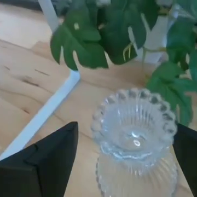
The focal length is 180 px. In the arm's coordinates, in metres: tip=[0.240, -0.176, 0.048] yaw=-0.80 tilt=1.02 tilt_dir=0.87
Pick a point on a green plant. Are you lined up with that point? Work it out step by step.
Green plant: pixel (119, 32)
Spot straight below the gripper: (132, 163)
Gap right in the picture ≈ 0.000 m
Gap up in the picture ≈ 0.082 m
Picture right, in the arm's axes = (cos(yaw), sin(yaw)) = (cos(-0.80), sin(-0.80)) = (0.697, -0.717)
Picture up, in the arm's axes = (-sin(yaw), cos(yaw)) = (0.717, 0.697)
Move = gap right · picture right + gap up · picture up = 0.000 · (0.697, -0.717) + 0.082 · (0.717, 0.697) = (0.059, 0.057) m
New position = tip + move = (0.240, -0.176) + (0.059, 0.057) = (0.299, -0.119) m
Length of the move = √(0.059² + 0.057²) = 0.082 m
Lined up (within 0.02 m)? 0.082 ≥ 0.02, so no
